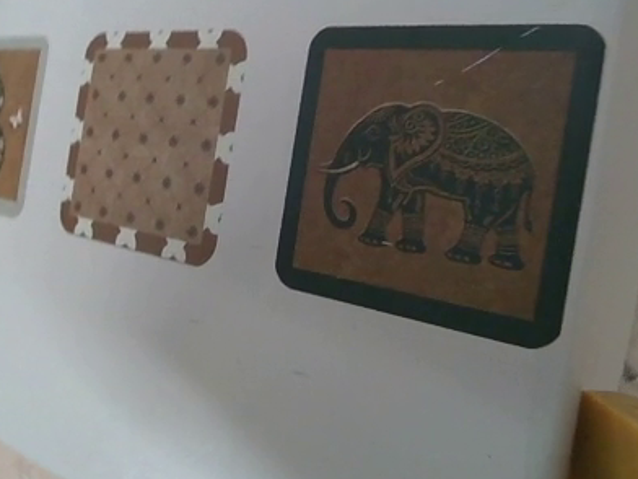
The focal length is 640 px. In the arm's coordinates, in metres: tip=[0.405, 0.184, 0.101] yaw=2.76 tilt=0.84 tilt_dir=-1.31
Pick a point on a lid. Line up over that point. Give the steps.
Lid: pixel (202, 341)
Spot straight below the gripper: (264, 413)
Offset right in the picture ≈ -0.012 m
Offset up in the picture ≈ 0.011 m
Picture right, in the arm's axes = (cos(yaw), sin(yaw)) = (cos(2.76), sin(2.76)) = (-0.928, 0.372)
Picture up, in the arm's axes = (-sin(yaw), cos(yaw)) = (-0.372, -0.928)
Move = offset right × picture right + offset up × picture up = -0.012 × (-0.928, 0.372) + 0.011 × (-0.372, -0.928) = (0.007, -0.015) m
Target = tip + move = (0.405, 0.184) + (0.007, -0.015) = (0.412, 0.169) m
Length of the move = √(0.007² + (-0.015)²) = 0.017 m
Lined up to begin with (within 0.02 m)? 0.017 < 0.02, so yes
